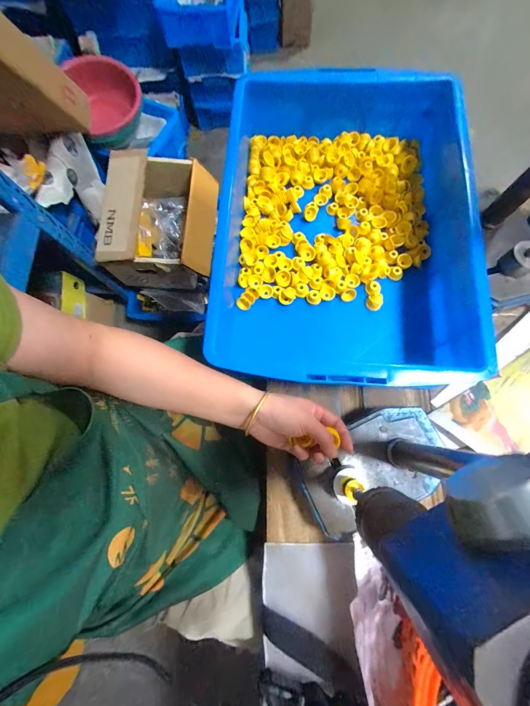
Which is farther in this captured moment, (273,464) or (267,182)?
(267,182)

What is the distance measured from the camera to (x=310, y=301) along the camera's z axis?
47.7cm

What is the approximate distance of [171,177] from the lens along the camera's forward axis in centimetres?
79.6

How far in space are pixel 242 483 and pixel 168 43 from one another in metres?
1.332

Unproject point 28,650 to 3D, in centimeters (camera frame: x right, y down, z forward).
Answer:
(-15.4, 19.4, 19.2)

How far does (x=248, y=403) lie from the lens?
32.9 centimetres

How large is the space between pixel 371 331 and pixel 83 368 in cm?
40.1

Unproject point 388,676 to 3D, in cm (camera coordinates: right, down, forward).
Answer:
(15.2, 39.8, 35.8)

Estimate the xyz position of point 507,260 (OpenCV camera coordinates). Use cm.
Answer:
(35.9, -13.7, 42.4)

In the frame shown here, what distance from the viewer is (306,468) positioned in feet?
1.286

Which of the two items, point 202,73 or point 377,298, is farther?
point 202,73

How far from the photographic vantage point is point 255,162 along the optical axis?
0.528 m

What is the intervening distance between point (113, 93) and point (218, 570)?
1.231 m

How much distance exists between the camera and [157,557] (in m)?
0.349

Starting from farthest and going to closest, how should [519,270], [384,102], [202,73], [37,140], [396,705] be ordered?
1. [202,73]
2. [37,140]
3. [384,102]
4. [519,270]
5. [396,705]

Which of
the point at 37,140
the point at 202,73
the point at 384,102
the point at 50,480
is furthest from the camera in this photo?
the point at 202,73

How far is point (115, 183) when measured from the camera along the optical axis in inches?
31.18

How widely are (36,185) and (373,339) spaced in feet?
2.787

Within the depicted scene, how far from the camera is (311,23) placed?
1.284 meters

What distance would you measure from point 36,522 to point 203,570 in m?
0.307

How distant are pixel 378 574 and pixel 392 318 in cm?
35.8

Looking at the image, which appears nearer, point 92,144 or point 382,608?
point 382,608

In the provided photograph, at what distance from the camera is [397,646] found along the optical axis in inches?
14.49
